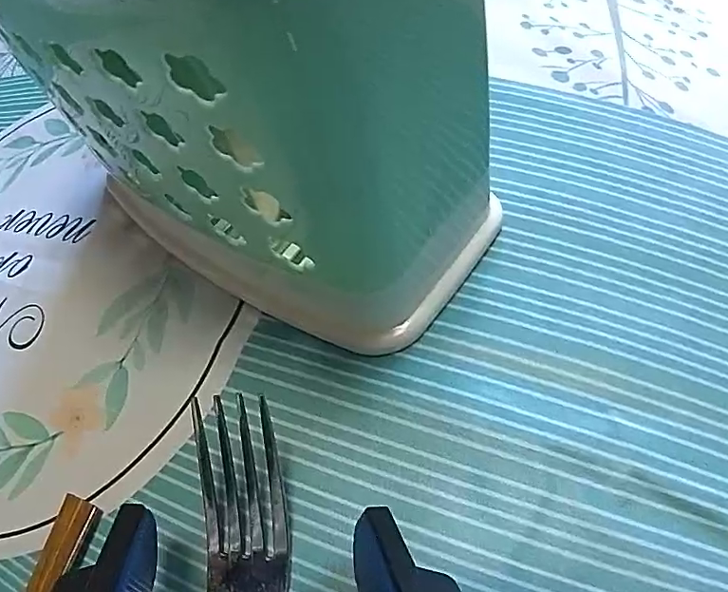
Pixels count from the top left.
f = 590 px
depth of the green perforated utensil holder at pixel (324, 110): 8.4 cm.
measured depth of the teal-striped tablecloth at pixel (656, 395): 13.1 cm.
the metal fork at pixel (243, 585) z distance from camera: 12.1 cm.
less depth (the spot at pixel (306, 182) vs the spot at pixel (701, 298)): The spot at pixel (306, 182).
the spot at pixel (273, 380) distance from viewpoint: 14.8 cm.
